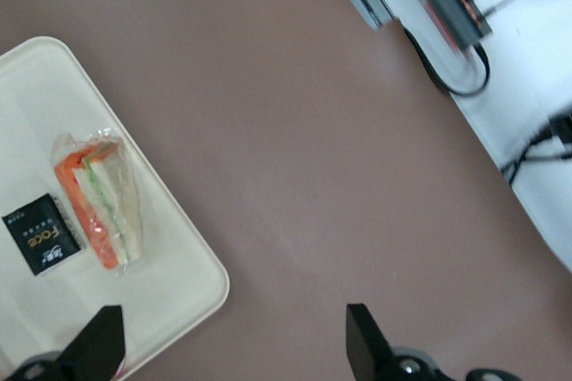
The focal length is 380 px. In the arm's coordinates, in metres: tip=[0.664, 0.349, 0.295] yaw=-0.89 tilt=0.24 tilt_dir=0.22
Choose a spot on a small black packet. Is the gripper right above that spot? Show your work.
Small black packet: at (39, 231)
Going straight down, the gripper lands at: (229, 244)
Gap right in the image ≈ -0.201 m
Gap up in the image ≈ 0.021 m
Image right, in the arm's axes = (cos(yaw), sin(yaw)) = (cos(-0.89), sin(-0.89)) = (0.629, -0.777)
Image up, in the arm's axes = (-sin(yaw), cos(yaw)) = (0.777, 0.629)
Move = gap right × image right + gap up × image up = -0.201 × (0.629, -0.777) + 0.021 × (0.777, 0.629) = (-0.110, 0.169) m
New position = tip + move = (0.664, 0.349) + (-0.110, 0.169) = (0.554, 0.518) m
Distance to move = √((-0.110)² + 0.169²) = 0.202 m
Lined up (within 0.02 m)? 0.202 ≥ 0.02, so no
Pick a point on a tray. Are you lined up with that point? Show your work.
Tray: at (5, 113)
Going straight down, the gripper lands at: (229, 244)
Gap right in the image ≈ -0.257 m
Gap up in the image ≈ 0.155 m
Image right, in the arm's axes = (cos(yaw), sin(yaw)) = (cos(-0.89), sin(-0.89)) = (0.629, -0.777)
Image up, in the arm's axes = (-sin(yaw), cos(yaw)) = (0.777, 0.629)
Move = gap right × image right + gap up × image up = -0.257 × (0.629, -0.777) + 0.155 × (0.777, 0.629) = (-0.041, 0.297) m
New position = tip + move = (0.664, 0.349) + (-0.041, 0.297) = (0.623, 0.646) m
Distance to move = √((-0.041)² + 0.297²) = 0.300 m
Lined up (within 0.02 m)? 0.300 ≥ 0.02, so no
